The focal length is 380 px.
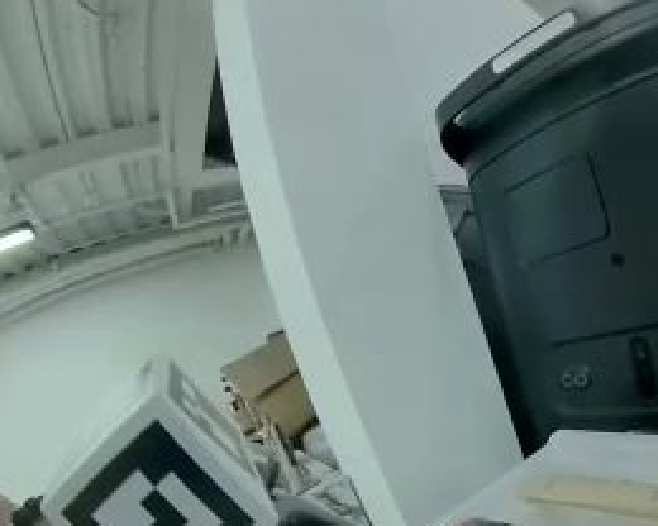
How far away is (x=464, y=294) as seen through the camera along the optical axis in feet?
1.910

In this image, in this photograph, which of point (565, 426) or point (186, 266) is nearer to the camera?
point (565, 426)

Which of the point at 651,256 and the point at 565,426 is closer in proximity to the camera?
the point at 651,256

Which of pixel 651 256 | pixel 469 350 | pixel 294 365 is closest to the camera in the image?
pixel 651 256

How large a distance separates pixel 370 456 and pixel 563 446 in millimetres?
258

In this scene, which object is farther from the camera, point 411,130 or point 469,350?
point 411,130

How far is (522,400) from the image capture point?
58.4 centimetres

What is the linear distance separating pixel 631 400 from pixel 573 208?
0.297 meters

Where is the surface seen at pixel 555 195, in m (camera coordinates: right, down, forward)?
(0.309, -0.117, 0.507)

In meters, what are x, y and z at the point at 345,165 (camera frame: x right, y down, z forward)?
(0.019, -0.137, 0.588)

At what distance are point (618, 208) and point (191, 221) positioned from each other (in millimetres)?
3938

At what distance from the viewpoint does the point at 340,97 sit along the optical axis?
0.624m

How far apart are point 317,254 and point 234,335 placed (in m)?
3.894

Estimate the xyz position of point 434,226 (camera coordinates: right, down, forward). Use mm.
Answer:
(156, -61, 604)

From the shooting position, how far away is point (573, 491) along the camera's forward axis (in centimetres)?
26.1

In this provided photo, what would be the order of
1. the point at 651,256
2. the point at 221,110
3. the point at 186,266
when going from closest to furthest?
the point at 651,256 → the point at 221,110 → the point at 186,266

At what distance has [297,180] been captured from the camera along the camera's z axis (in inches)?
21.98

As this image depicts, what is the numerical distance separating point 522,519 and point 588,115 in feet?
1.729

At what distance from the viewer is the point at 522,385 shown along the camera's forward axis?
1.909 ft

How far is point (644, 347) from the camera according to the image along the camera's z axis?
0.383 meters

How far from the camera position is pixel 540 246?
53.4 centimetres

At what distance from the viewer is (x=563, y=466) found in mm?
319

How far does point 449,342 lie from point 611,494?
337 mm
